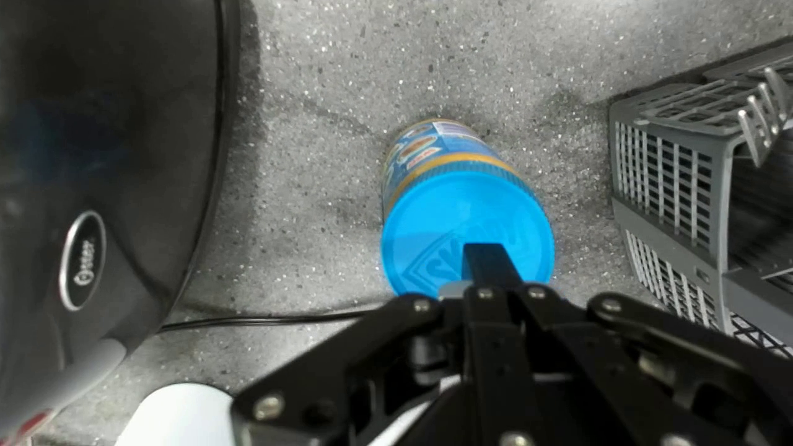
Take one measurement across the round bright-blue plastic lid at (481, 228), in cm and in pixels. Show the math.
Physical size ≈ 6.8 cm
Opposite edges: (381, 242), (547, 219)
Size in pixels = sqrt((547 - 381)^2 + (242 - 219)^2) = 168 px
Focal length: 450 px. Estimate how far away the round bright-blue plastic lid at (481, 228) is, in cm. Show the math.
Distance = focal length * physical size / size in pixels = 450 * 6.8 / 168 = 18.2 cm
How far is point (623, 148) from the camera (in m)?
0.290
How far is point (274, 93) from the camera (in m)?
0.284
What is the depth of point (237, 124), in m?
0.290
